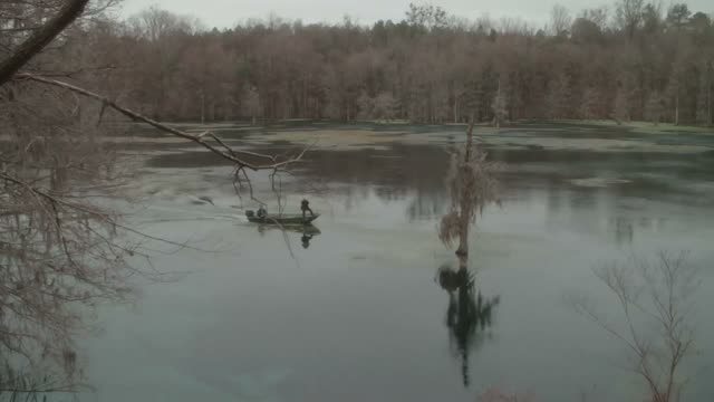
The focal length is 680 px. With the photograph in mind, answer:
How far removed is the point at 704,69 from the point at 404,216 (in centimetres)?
6097

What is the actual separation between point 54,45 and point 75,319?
351 cm

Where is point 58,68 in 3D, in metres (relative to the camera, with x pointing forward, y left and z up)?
(8.61, 3.79, 1.68)

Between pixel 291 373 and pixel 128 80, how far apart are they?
9.60 meters

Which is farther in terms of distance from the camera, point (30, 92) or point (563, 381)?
point (563, 381)

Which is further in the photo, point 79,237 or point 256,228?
point 256,228

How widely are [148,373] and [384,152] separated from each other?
120ft

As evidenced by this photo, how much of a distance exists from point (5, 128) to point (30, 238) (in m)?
1.66

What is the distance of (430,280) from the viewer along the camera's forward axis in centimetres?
1898

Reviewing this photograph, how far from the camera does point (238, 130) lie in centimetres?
7194

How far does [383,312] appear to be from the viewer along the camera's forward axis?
54.4 feet

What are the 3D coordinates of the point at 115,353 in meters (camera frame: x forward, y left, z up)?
(14.26, 5.08, -3.20)

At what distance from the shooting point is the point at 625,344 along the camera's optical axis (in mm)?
14992

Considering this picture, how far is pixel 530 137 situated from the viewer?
61.7m

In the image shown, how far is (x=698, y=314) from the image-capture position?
16.4 m

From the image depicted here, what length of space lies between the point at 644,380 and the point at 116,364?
417 inches

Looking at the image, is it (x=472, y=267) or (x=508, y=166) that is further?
(x=508, y=166)

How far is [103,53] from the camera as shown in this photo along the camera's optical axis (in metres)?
13.1

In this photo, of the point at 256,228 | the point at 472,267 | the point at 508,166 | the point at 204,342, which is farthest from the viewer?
the point at 508,166

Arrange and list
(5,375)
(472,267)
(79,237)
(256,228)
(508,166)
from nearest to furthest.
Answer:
(79,237)
(5,375)
(472,267)
(256,228)
(508,166)

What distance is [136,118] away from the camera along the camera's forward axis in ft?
10.9

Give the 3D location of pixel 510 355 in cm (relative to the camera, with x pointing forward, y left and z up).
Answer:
(1447, -328, -330)

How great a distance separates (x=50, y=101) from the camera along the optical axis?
307 inches
